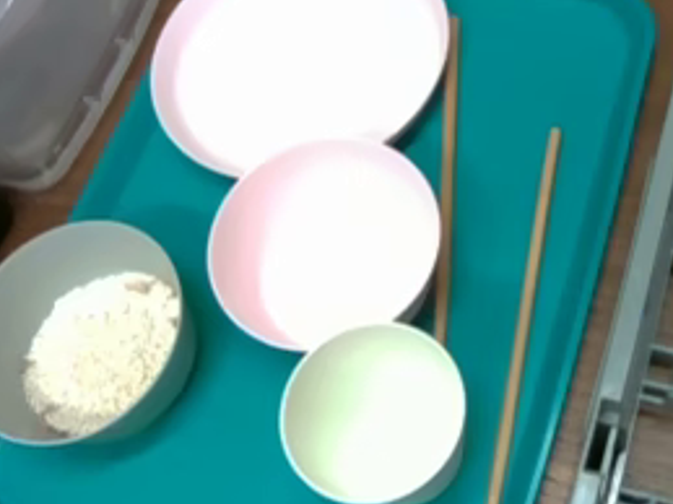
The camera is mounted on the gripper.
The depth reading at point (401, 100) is 19.9 inches.
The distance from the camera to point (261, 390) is 18.0 inches.
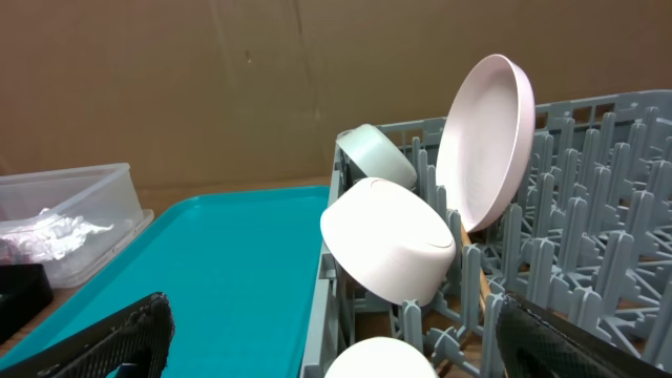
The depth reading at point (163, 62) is 24.0 inches.
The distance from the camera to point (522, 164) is 10.4 inches.
